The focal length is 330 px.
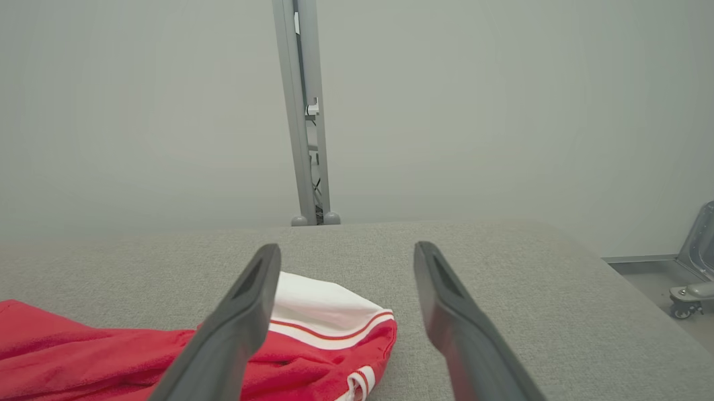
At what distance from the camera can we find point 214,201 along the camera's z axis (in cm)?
74.1

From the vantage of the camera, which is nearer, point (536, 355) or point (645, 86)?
point (536, 355)

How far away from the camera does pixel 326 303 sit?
0.26 m

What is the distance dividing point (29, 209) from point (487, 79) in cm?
103.7

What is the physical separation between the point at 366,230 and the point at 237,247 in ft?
0.57

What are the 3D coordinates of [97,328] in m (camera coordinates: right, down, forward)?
(-0.240, 0.117, 0.284)

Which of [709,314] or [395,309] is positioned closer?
[395,309]

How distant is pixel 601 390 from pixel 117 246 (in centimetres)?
55.6

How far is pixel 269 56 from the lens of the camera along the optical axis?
2.072 ft

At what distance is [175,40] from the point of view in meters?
0.61

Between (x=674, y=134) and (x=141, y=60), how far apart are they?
1105mm

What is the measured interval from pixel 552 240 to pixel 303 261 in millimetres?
330

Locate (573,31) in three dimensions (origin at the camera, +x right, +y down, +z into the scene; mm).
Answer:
(403, -316, 646)

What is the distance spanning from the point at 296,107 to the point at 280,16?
15.9 cm

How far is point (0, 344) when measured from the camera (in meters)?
0.22

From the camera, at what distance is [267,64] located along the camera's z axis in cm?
63.7

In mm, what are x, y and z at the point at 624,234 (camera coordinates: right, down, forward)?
(670, 86, 842)

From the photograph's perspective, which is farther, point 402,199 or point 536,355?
point 402,199

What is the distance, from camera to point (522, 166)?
2.475 ft

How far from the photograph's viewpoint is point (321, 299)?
257mm

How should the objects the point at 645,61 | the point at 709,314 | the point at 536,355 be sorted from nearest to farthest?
1. the point at 536,355
2. the point at 645,61
3. the point at 709,314

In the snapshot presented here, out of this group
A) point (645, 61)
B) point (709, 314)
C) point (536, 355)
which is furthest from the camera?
point (709, 314)

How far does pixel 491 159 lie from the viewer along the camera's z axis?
0.75 meters
